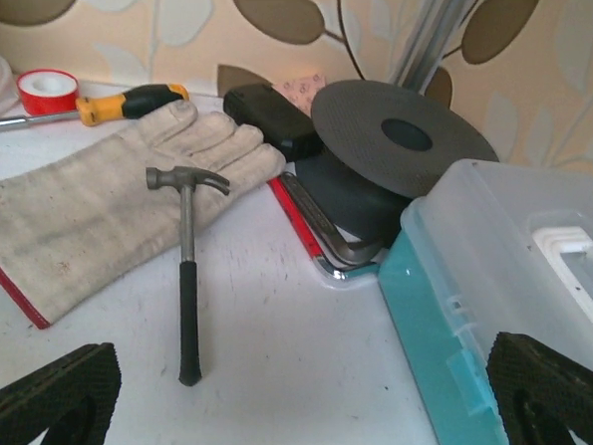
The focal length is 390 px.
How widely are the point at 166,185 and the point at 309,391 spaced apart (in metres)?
0.19

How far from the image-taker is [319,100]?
386 mm

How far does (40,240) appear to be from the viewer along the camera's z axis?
260 millimetres

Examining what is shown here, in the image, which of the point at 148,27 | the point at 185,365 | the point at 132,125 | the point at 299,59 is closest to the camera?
the point at 185,365

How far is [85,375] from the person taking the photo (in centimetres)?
8.1

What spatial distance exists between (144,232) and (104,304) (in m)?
0.06

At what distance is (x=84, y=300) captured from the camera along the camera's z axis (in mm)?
255

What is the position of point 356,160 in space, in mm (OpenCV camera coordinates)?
(51, -52, 330)

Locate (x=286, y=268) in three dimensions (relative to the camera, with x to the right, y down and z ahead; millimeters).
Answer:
(-8, 38, 318)

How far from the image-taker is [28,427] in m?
0.07

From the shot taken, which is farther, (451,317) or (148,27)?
(148,27)

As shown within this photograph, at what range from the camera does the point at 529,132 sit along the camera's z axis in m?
0.38

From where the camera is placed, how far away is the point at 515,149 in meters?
0.39

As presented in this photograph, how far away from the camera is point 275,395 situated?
24.5 cm

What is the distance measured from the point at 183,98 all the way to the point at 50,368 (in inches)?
14.62

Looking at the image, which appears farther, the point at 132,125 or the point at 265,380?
the point at 132,125

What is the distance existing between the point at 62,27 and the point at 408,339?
45.8 centimetres

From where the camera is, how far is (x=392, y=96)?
43.4 centimetres

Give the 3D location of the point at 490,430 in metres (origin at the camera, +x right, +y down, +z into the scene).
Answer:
(0.106, 0.114, 0.209)

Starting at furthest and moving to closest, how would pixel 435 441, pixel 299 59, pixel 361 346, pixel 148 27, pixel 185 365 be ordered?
pixel 299 59
pixel 148 27
pixel 361 346
pixel 435 441
pixel 185 365

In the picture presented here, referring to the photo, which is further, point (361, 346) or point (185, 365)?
point (361, 346)

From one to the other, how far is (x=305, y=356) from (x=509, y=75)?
34.7 cm

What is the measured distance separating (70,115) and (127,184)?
0.12 m
